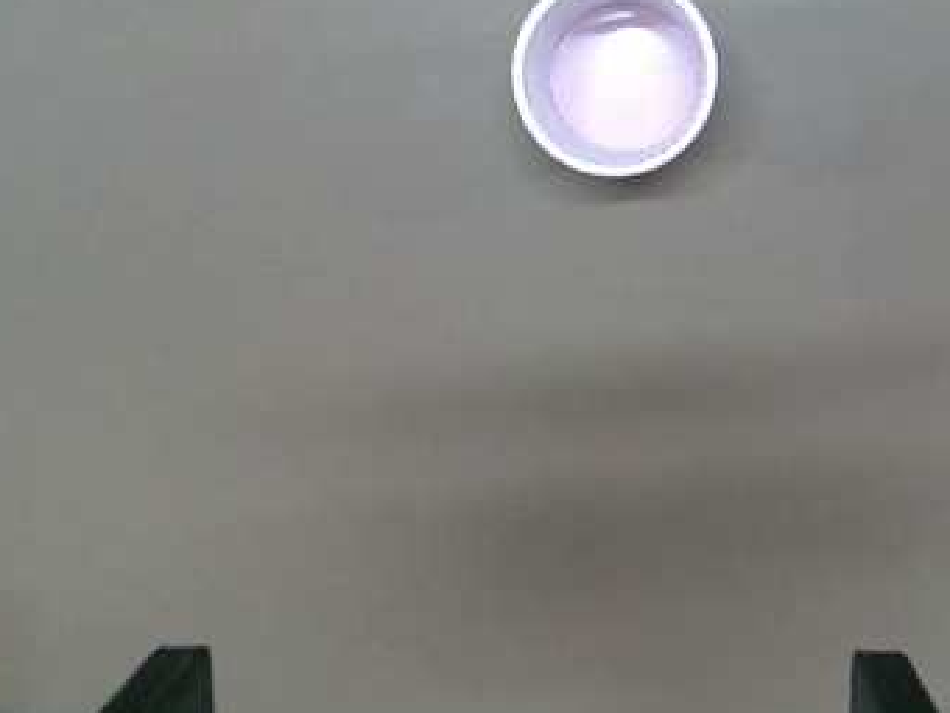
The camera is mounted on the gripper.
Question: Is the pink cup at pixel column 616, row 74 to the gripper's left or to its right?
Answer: The pink cup at pixel column 616, row 74? right.

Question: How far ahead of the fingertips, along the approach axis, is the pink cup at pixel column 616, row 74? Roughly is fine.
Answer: The pink cup at pixel column 616, row 74 is 0.41m ahead.

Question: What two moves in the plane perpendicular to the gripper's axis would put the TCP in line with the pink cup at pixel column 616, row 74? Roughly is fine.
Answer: Move 0.02m to the right and 0.13m up.

